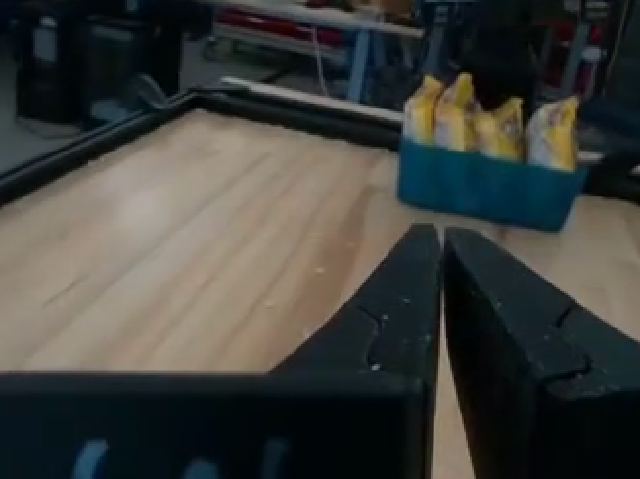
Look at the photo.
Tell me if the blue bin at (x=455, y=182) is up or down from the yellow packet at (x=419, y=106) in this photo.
down

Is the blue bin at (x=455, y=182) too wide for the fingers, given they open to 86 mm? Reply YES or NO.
NO

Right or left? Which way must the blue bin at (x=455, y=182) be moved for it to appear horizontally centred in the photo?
left

